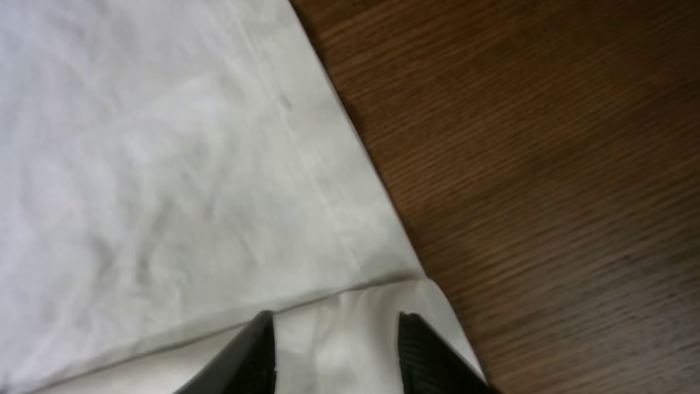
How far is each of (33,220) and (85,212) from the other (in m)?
0.027

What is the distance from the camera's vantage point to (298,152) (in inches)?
6.03

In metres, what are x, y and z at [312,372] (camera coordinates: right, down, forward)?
(-0.016, 0.075, 0.154)

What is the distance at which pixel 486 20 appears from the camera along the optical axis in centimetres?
14.6

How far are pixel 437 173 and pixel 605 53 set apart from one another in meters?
0.081

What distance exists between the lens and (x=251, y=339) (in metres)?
0.074

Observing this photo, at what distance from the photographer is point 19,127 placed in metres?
0.164

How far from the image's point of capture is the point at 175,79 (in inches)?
6.19

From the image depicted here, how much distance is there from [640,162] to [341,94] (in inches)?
4.82

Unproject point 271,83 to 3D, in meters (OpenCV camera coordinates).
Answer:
(-0.034, -0.049, 0.154)

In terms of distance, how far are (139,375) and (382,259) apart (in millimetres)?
123

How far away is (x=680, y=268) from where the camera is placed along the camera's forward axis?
0.465 feet

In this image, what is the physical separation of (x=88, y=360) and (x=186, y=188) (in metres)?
0.093

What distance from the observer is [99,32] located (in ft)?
0.524

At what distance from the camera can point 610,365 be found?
14.4 centimetres

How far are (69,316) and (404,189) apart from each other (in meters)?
0.164

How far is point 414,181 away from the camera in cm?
15.0

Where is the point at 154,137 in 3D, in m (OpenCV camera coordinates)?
(-0.087, -0.027, 0.158)
